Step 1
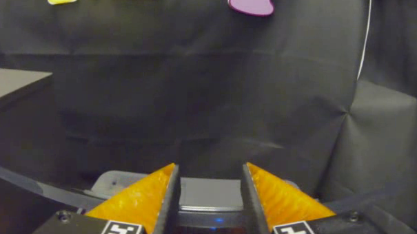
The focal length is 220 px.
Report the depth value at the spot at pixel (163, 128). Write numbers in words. Fifty-six centimetres
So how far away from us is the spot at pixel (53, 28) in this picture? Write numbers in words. Forty-one centimetres
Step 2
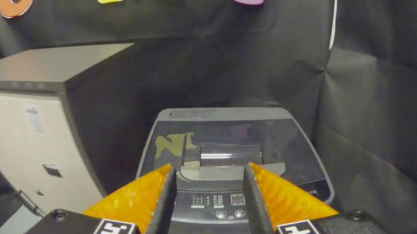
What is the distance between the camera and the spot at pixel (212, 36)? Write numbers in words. Seventy centimetres
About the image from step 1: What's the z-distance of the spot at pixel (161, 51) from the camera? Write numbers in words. Forty-six centimetres
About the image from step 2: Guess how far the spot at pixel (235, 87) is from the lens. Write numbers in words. Eighty centimetres
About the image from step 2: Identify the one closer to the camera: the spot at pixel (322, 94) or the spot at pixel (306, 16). The spot at pixel (306, 16)
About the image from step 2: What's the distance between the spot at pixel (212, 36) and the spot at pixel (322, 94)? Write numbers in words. Fifty-one centimetres
